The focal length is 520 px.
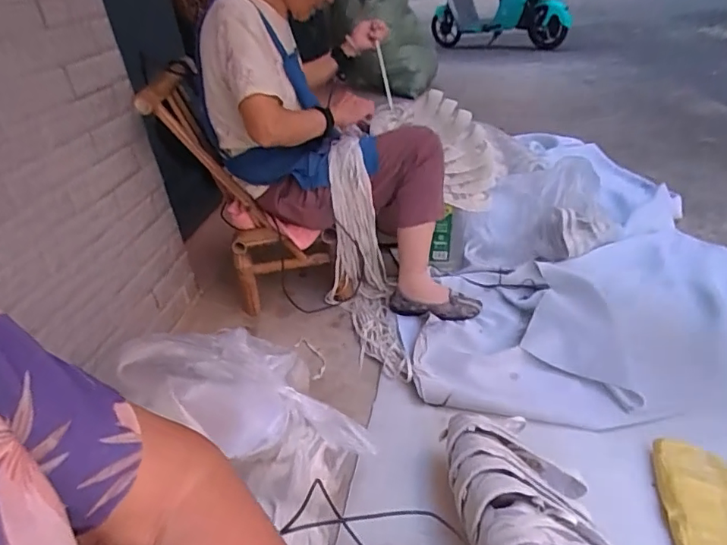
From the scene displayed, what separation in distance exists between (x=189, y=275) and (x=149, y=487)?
48.69 inches

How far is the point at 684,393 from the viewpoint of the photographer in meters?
1.044

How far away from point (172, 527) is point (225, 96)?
3.458 ft

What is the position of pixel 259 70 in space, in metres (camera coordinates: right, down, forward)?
(-0.220, -0.425, 1.104)

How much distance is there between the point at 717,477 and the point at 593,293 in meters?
0.488

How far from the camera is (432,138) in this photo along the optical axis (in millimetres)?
1130

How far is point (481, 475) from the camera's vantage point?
77.7 centimetres

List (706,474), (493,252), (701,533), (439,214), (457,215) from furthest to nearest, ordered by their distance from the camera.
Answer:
(493,252), (457,215), (439,214), (706,474), (701,533)

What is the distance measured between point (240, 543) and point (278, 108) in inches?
37.84

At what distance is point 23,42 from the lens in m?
0.955

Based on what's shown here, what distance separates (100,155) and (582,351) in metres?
1.116

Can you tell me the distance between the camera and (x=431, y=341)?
1212 mm

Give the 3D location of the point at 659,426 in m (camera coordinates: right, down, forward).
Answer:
(0.557, 0.289, 0.987)

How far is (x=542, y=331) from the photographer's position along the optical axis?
3.929ft

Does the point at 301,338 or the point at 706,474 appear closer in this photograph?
the point at 706,474

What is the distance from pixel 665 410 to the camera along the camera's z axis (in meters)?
1.013

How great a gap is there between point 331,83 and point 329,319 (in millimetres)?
805

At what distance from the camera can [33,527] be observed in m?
0.191

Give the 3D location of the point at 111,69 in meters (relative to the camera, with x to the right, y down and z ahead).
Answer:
(-0.550, -0.443, 1.142)

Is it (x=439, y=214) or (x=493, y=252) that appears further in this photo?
(x=493, y=252)

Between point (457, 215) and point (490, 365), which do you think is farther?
point (457, 215)

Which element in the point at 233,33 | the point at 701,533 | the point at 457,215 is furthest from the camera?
the point at 457,215

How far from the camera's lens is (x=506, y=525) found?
0.714 m
